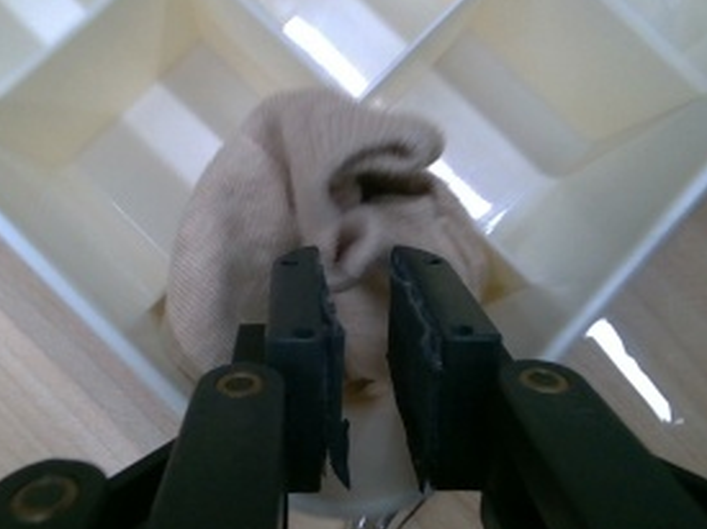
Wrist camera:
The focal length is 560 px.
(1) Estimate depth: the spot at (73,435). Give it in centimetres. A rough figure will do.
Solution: 16 centimetres
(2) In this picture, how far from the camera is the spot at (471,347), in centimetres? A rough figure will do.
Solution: 7 centimetres
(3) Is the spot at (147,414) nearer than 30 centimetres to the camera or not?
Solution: yes
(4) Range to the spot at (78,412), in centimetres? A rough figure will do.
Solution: 16 centimetres
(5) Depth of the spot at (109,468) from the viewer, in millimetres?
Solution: 158 millimetres
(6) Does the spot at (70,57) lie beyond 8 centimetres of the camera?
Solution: yes
